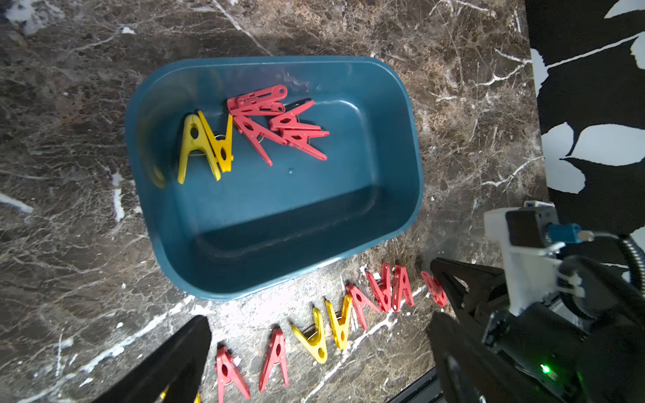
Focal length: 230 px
Using the gripper's own axes, the move from the fingertips to the red clothespin at (276, 357) is forty-two millimetres to the left, one hundred fifty-seven millimetres down and seventy-six millimetres forward.
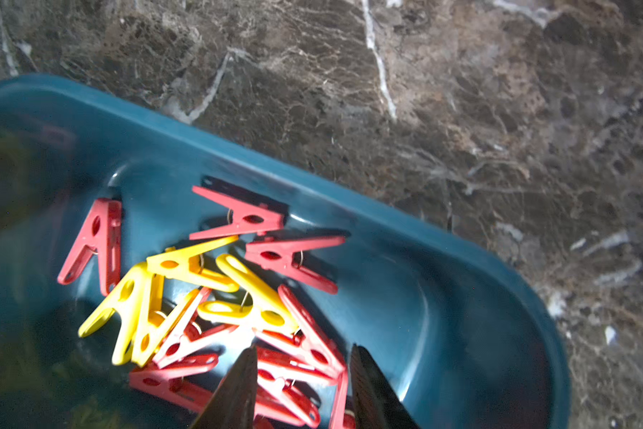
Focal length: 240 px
Using the gripper's own axes, the move from the fingertips to the red clothespin at (97, 240) is one hundred twenty-four millimetres to the left, thirteen millimetres up and sixty-two millimetres forward.
